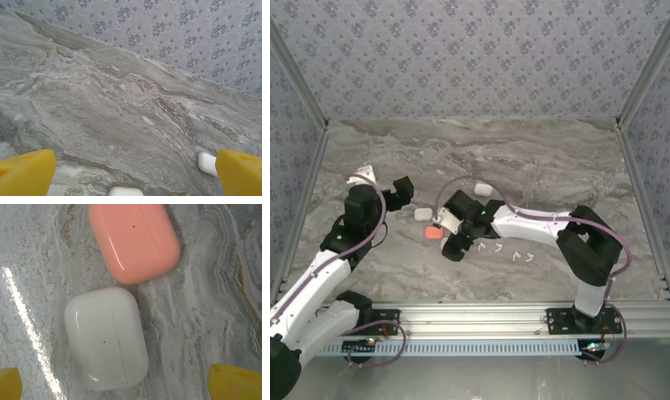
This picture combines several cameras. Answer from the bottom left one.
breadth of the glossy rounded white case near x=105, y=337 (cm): 4.3
